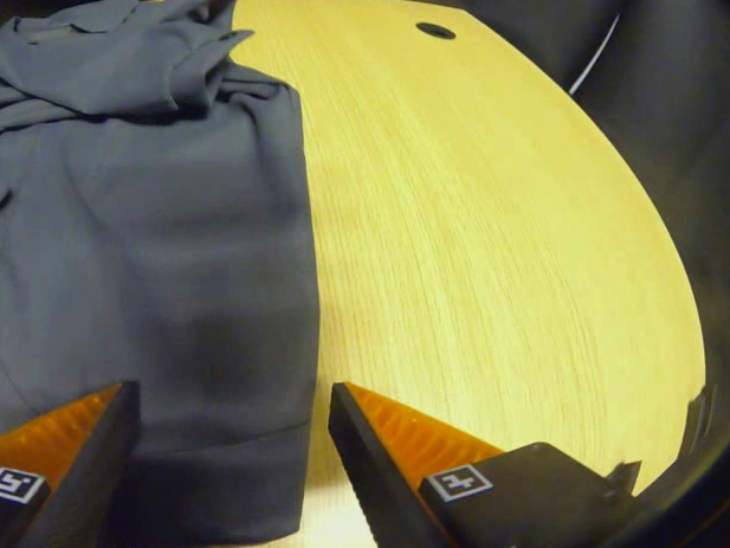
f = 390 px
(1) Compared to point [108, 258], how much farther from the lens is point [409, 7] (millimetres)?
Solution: 289 millimetres
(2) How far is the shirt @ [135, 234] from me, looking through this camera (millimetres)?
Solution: 174 millimetres
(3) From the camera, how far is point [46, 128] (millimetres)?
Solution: 190 millimetres
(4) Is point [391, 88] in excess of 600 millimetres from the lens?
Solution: No
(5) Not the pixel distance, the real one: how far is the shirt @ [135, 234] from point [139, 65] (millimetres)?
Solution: 150 millimetres
